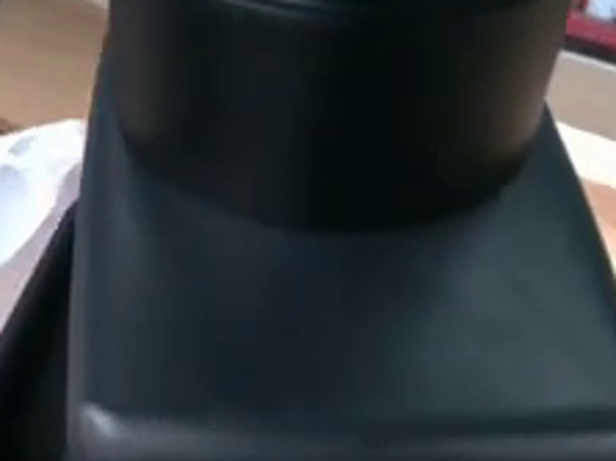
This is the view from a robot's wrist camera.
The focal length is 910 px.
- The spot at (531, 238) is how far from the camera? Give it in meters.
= 0.074
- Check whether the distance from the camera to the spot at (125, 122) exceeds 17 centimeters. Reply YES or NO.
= NO
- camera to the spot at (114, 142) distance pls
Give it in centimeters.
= 7.8
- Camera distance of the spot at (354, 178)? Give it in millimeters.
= 68
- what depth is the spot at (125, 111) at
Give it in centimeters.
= 7.4
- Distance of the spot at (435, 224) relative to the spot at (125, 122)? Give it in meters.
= 0.027
